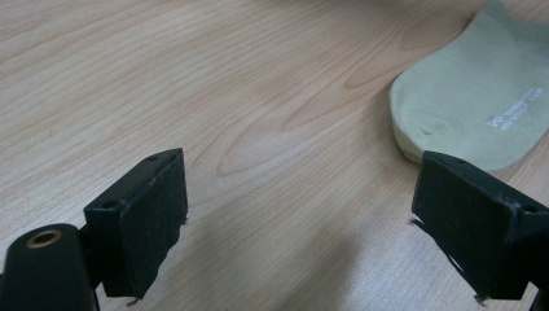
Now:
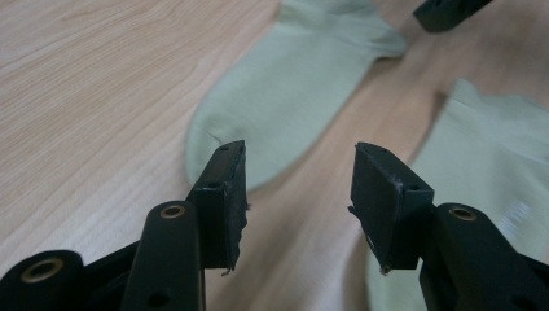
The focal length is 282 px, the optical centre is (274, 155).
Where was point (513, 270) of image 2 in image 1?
on the gripper
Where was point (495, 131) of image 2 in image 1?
[521, 45]
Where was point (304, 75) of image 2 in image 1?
out of view
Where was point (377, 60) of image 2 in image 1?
out of view
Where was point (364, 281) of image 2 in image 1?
[385, 116]
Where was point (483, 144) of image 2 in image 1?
[508, 53]
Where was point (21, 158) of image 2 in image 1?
out of view
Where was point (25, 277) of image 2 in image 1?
on the gripper
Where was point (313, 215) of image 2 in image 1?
[347, 65]
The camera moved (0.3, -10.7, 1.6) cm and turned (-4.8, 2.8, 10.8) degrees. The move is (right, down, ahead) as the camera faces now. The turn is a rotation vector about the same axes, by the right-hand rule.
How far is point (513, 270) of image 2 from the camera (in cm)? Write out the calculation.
Match in image 1: it moves with the camera, so can't triangulate
Depth ≈ 5.3 cm
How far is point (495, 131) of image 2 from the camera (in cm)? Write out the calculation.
Match in image 1: (521, 45)
Lens distortion: small
Corrected for the turn = (521, 45) rotated by (4.8, -2.8, -10.8) degrees = (481, -22)
Parallax in y = -22 − 131 = -153 px
Pixels from centre = -22 − 155 = -177 px
Depth = (focal length × move down − pixels from centre × move ahead) ÷ parallax = (282 × (-10.7) − (-177) × 1.6) ÷ (-153) = (-3017.4 − (-283.2)) ÷ (-153) = -2734.2 ÷ (-153) = 17.9 cm
